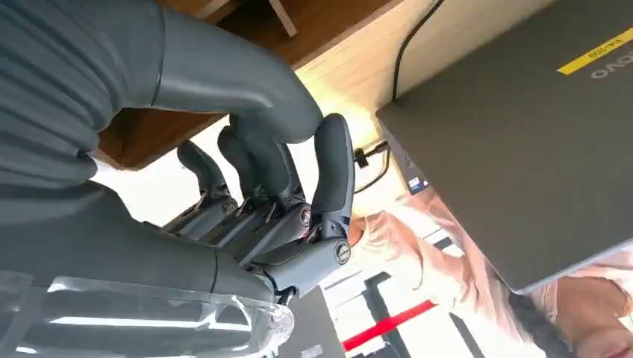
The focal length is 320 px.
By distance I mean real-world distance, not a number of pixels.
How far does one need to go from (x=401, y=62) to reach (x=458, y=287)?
0.54 m

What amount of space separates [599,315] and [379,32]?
0.66m

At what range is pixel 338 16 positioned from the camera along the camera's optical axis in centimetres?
16.0

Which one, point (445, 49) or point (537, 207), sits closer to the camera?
point (537, 207)

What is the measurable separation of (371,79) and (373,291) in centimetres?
310.9

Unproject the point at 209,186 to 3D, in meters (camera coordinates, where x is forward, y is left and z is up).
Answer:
(0.180, 0.060, -0.003)

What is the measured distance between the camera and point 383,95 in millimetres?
353

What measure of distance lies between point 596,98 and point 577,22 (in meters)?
0.12

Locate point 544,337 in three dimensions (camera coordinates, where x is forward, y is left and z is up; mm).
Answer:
(632, -449, -309)

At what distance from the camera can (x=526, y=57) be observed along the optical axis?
29.7cm

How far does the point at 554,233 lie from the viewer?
0.610 ft

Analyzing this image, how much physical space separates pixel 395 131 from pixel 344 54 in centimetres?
8.8

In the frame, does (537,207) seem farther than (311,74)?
No

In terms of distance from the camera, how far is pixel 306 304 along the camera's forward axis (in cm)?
104.0

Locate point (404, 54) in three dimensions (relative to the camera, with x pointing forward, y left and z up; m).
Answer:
(0.315, -0.085, 0.125)

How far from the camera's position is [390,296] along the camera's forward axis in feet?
10.22

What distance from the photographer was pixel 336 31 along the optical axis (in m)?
0.16

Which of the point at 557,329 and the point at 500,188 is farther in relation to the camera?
the point at 557,329

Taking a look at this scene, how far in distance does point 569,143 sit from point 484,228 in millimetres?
87

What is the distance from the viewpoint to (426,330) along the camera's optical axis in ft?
9.29

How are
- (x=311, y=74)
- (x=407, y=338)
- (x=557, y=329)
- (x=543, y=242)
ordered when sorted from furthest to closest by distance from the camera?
(x=407, y=338) → (x=557, y=329) → (x=311, y=74) → (x=543, y=242)

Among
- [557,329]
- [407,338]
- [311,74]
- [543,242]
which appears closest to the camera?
[543,242]

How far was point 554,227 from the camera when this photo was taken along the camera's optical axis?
189 mm
